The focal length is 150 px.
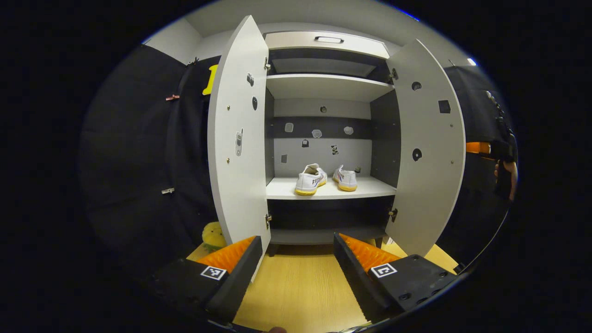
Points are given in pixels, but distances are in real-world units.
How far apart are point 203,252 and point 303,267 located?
442mm

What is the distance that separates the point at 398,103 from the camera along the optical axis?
1.253 ft

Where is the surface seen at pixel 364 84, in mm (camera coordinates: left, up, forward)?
(-255, 358, 427)

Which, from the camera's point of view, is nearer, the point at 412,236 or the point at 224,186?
the point at 224,186

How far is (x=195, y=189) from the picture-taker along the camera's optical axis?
0.797 m

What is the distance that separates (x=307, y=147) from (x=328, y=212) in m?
0.373

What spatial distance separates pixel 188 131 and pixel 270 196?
76.9 centimetres

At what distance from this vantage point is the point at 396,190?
0.436 meters

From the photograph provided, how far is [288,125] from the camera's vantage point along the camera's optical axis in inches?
26.81

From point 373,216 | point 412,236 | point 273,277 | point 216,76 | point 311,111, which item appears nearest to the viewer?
point 216,76

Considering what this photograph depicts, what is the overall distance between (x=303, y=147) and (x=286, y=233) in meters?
0.440

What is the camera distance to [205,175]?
0.795 metres

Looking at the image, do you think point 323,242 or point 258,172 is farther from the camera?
point 323,242

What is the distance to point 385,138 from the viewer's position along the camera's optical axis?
525 mm

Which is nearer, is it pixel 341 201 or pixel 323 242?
pixel 323 242

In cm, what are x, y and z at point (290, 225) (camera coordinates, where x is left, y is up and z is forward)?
(2.3, -26.6, 56.6)

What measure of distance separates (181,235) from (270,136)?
39.71 inches

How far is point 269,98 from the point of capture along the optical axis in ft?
1.795

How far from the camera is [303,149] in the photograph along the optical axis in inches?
27.60

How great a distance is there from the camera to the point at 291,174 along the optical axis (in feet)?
2.379

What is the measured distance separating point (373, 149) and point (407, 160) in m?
0.285

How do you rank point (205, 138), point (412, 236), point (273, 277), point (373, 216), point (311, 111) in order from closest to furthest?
point (412, 236) → point (273, 277) → point (373, 216) → point (311, 111) → point (205, 138)

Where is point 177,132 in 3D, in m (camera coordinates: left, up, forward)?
(0.786, 0.274, 0.719)
